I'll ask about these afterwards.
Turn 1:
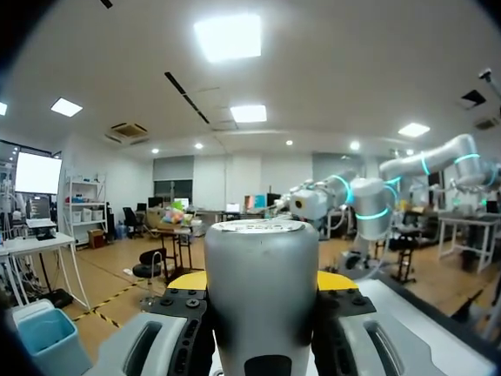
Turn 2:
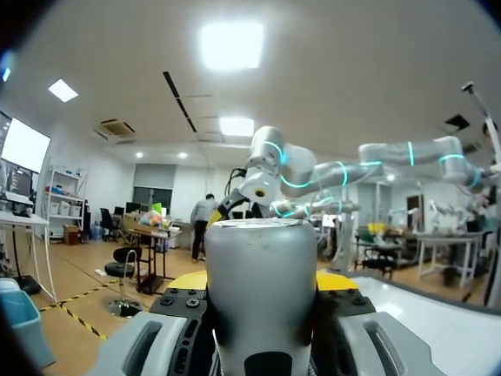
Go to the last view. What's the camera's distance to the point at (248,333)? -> 2.4 inches
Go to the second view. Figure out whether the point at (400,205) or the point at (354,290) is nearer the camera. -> the point at (354,290)
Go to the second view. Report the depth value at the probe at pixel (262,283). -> 2.5 inches
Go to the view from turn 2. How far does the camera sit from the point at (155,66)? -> 66.2 inches
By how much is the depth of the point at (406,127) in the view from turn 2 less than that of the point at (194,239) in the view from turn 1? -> 98.4 inches
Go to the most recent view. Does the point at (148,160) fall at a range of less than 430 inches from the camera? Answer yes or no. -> yes
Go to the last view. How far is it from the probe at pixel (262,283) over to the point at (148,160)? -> 224.9 inches
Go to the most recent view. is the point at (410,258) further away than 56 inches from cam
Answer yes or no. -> yes
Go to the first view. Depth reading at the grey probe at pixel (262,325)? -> 2.3 inches
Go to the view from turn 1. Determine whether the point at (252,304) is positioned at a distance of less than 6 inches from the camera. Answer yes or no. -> yes
